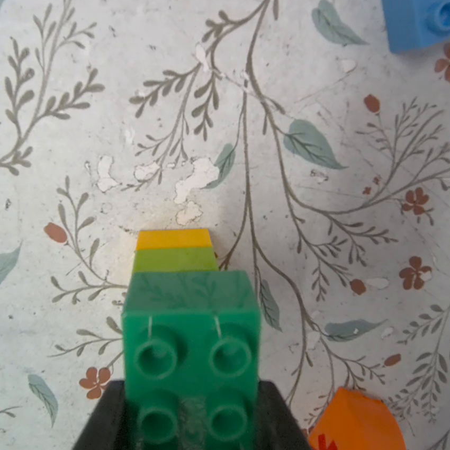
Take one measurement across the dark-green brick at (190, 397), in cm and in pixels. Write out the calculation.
Actual size ≈ 3.0 cm
Edge pixels: (126, 397), (256, 397)
Size in the image = 256 - 126 = 130 px
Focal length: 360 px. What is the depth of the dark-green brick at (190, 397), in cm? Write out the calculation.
Distance from the camera = focal length × actual size / size in the image = 360 × 3.0 / 130 = 8.3 cm
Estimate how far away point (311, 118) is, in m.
0.154
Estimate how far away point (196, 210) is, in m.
0.162
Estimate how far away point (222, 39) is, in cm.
14.4
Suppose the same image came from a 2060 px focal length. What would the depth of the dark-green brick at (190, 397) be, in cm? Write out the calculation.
Distance from the camera = focal length × actual size / size in the image = 2060 × 3.0 / 130 = 47.5 cm
